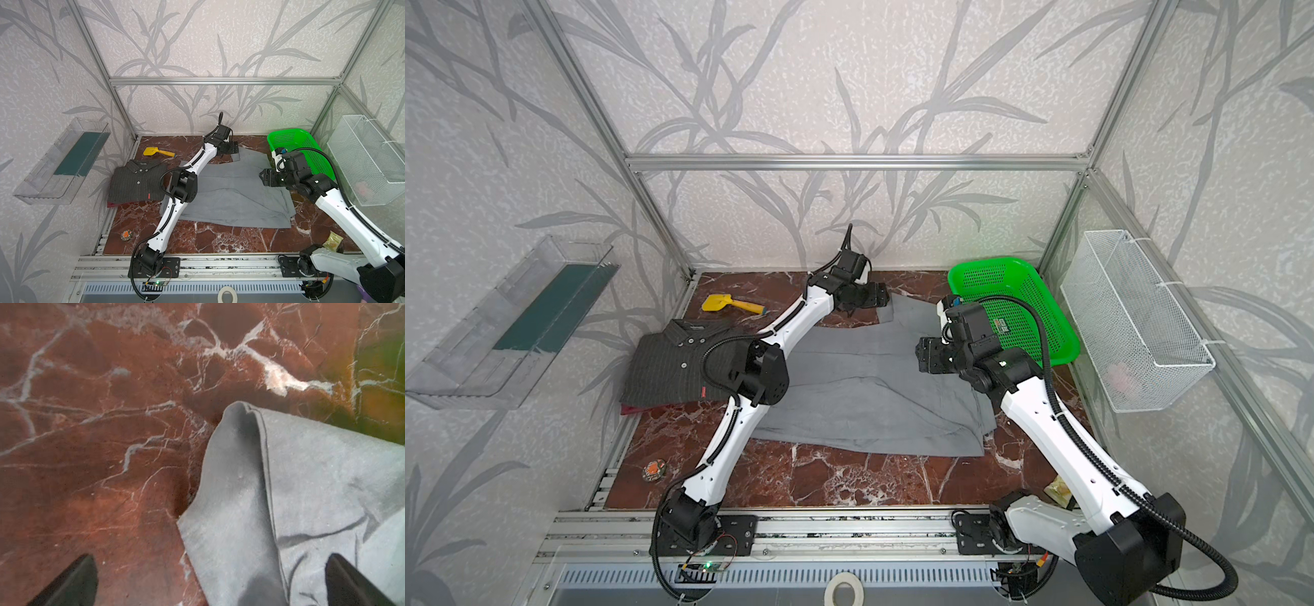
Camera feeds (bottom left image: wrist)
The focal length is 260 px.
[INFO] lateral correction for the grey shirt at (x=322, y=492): Right.
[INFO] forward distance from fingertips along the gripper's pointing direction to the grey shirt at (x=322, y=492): 2.2in.
